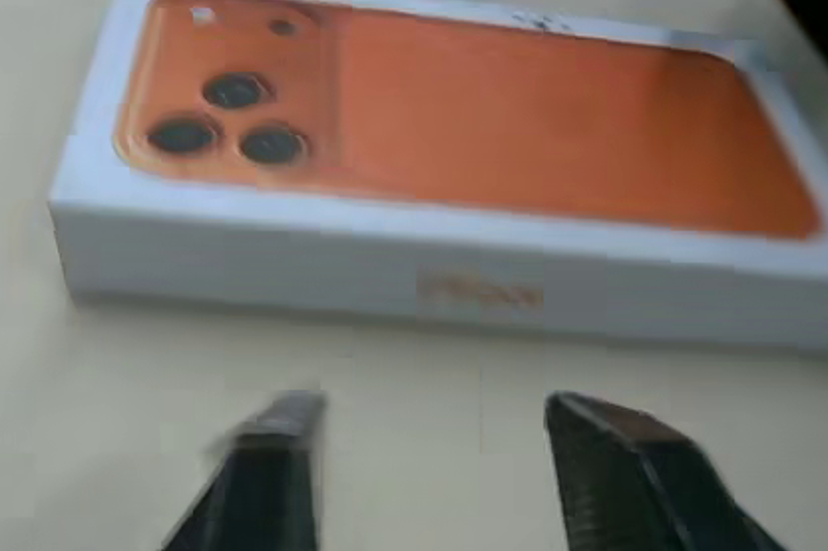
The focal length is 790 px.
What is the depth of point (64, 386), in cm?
16.4
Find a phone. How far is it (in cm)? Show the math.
Location: (253, 90)
Endpoints: (129, 77), (781, 146)
Size in pixels = √((781 − 129)² + (146 − 77)²) = 656 px
Physical size ≈ 16.7 cm
Distance = focal length × physical size ÷ size in pixels = 790 × 16.7 ÷ 656 = 20.1 cm
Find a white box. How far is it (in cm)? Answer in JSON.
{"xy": [138, 233], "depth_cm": 16.4}
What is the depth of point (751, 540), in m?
0.066
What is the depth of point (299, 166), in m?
0.173
